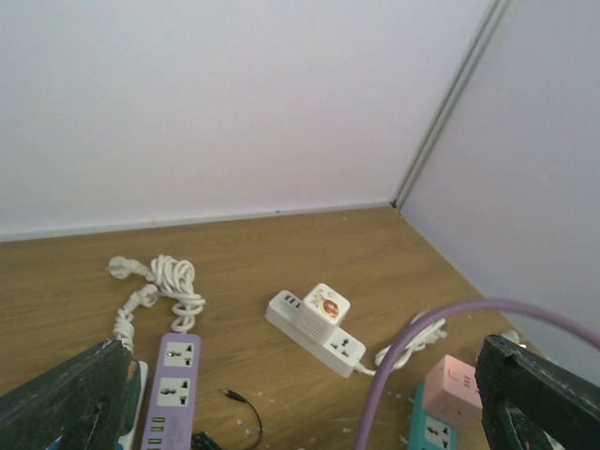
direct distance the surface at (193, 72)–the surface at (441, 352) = 23.7 inches.
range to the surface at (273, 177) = 30.1 inches.
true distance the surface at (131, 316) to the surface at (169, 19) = 15.9 inches.
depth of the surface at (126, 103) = 21.0 inches.
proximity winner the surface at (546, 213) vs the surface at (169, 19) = The surface at (169, 19).
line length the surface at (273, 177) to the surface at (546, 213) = 21.4 inches.
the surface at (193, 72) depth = 21.6 inches.
